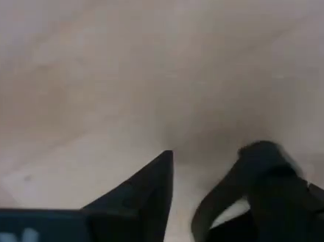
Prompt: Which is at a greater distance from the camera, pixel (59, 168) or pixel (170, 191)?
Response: pixel (59, 168)

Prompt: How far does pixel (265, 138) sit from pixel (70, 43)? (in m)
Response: about 0.089m

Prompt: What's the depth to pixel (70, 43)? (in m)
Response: about 0.101m

